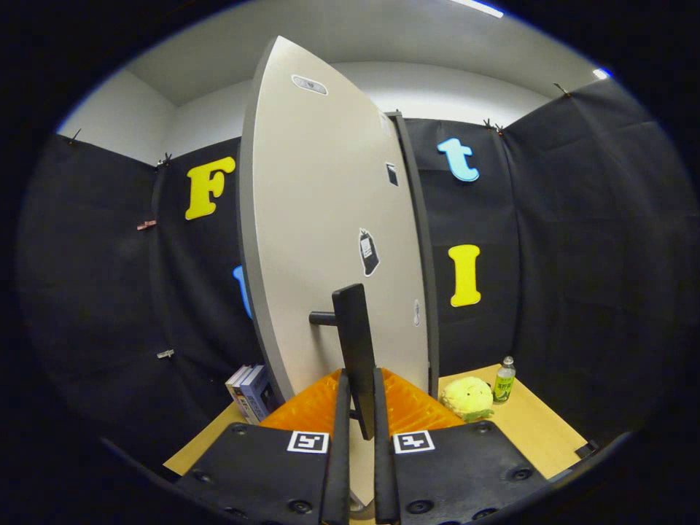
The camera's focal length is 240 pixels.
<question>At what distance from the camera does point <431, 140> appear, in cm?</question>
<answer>93.7 cm.</answer>
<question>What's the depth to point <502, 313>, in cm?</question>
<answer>95.4 cm.</answer>
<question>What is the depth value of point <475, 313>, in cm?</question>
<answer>96.1 cm.</answer>
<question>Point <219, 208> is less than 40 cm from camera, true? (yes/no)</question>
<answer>No.</answer>
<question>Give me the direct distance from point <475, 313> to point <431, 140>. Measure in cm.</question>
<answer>94.9 cm.</answer>
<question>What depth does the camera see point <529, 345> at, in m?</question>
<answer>0.865 m.</answer>
